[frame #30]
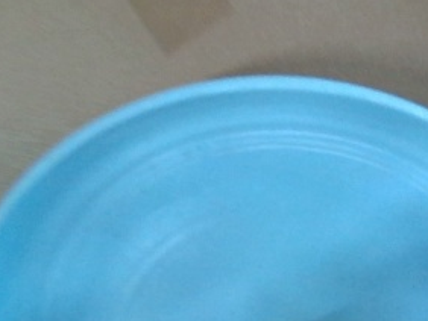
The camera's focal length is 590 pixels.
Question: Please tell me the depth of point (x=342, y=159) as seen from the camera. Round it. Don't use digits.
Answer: Sixteen centimetres

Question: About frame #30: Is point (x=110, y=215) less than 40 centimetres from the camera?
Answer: Yes

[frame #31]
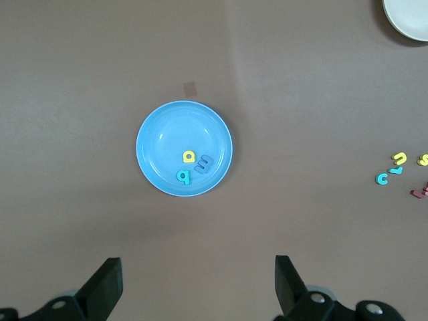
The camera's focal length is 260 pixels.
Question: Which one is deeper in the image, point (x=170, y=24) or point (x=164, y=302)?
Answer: Point (x=164, y=302)

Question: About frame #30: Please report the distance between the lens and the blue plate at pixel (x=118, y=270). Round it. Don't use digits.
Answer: Eighteen centimetres

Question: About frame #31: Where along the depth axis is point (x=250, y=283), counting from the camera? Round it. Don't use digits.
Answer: Sixty centimetres

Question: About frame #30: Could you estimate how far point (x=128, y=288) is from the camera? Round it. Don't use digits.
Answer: Nineteen centimetres

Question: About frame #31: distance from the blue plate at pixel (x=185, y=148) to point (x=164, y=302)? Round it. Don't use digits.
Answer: Thirty-seven centimetres

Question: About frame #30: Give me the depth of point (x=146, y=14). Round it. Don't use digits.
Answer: Eighteen centimetres

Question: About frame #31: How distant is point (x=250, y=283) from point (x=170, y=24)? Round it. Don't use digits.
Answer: Fifty-nine centimetres

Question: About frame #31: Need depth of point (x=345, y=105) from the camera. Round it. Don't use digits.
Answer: Fifty-four centimetres

